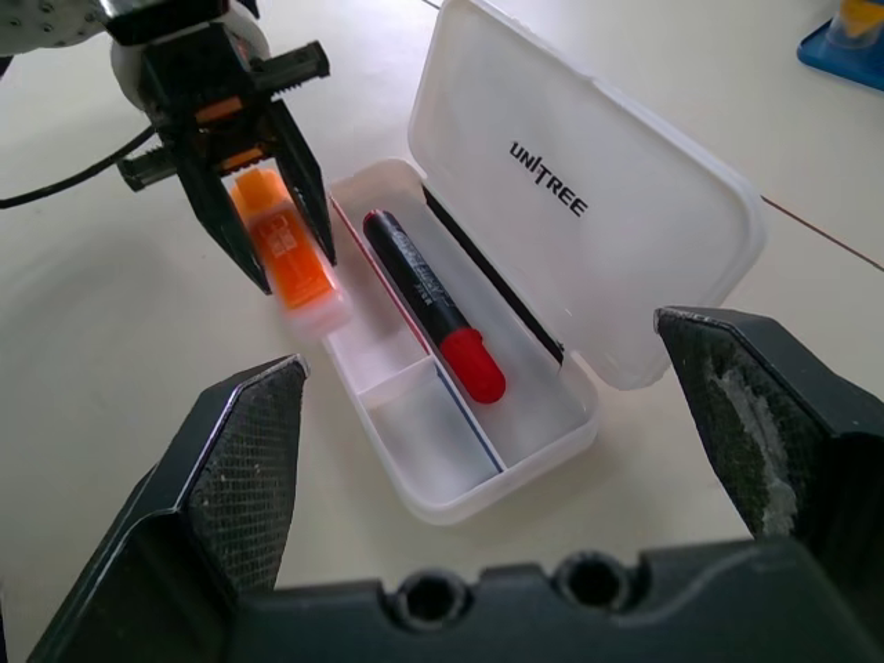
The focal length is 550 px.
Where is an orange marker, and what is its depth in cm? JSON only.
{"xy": [308, 290], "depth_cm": 21.3}
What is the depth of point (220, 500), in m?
0.07
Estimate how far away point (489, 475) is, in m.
0.22
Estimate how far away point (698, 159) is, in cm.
16.9
